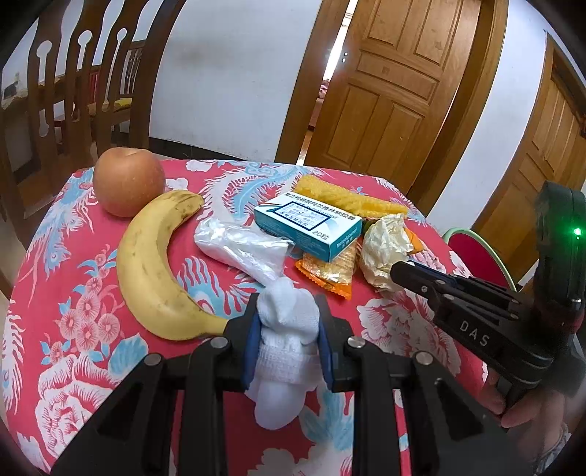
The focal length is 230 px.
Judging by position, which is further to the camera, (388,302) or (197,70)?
(197,70)

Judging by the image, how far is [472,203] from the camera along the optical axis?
41.38 inches

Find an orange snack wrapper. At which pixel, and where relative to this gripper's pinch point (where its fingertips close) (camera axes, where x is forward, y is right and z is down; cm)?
[330,271], offset (5.0, 3.3, -1.1)

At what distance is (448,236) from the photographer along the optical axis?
378 millimetres

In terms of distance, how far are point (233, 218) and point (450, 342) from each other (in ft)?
0.83

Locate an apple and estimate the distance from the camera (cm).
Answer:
[128,185], 15.0 cm

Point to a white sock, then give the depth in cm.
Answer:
(284, 352), 9.4 cm

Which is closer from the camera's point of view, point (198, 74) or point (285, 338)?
point (285, 338)

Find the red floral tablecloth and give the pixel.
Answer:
(66, 264)

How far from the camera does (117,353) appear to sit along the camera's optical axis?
9.7 centimetres

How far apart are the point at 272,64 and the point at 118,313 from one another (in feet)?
4.10

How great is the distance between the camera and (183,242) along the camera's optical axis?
175mm

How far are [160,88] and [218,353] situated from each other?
167.9cm

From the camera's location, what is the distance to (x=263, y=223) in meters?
0.20

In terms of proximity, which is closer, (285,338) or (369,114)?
(285,338)

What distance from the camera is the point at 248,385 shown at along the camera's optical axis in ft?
0.22

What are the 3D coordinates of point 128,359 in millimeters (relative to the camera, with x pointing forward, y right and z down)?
(98, -100, 72)

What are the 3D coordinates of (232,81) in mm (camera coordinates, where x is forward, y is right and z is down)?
(998, -322, -898)

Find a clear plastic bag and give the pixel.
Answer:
(245, 249)

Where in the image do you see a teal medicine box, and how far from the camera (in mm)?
(311, 225), 180 mm

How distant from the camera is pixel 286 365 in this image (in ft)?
0.30

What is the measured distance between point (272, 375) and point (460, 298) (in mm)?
120

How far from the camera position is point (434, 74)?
859 millimetres
